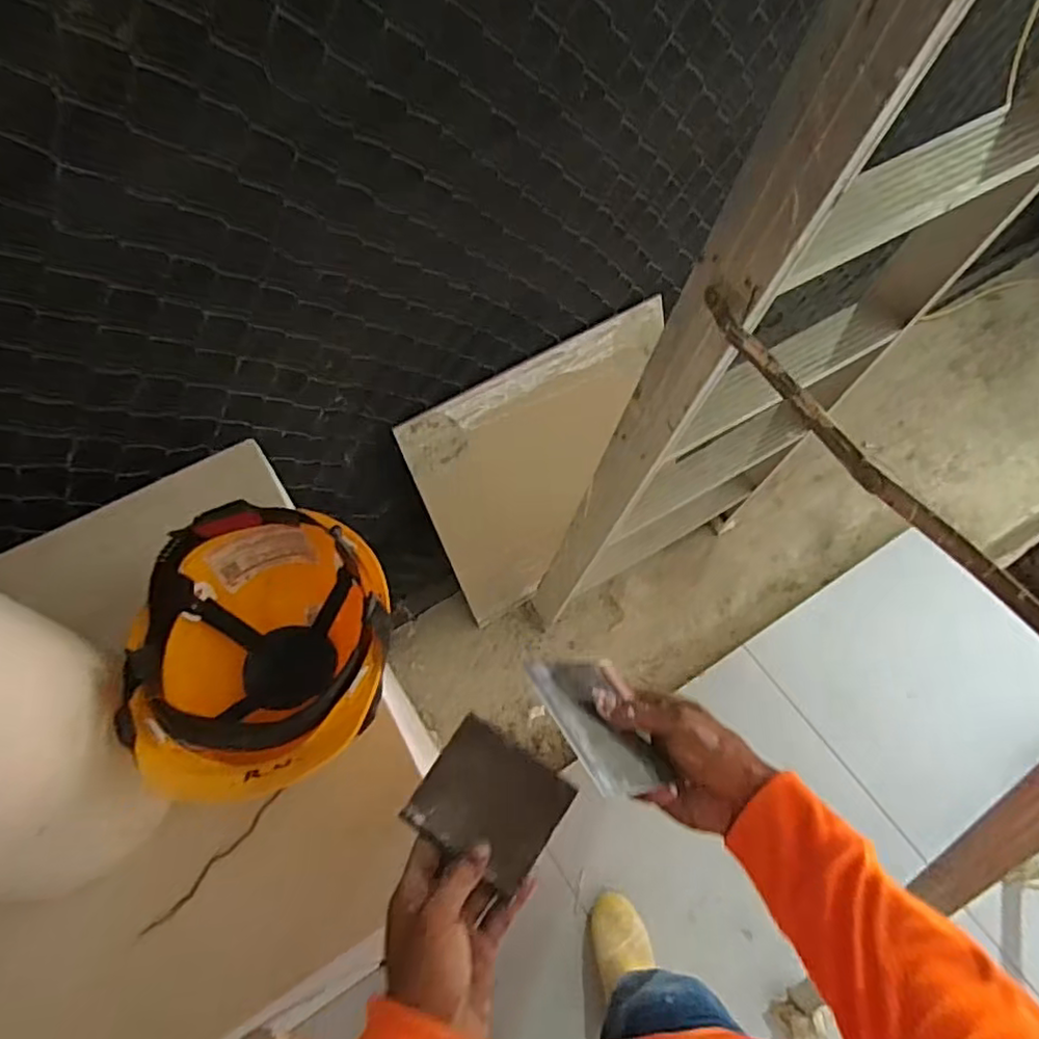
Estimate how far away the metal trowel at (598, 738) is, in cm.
48.8
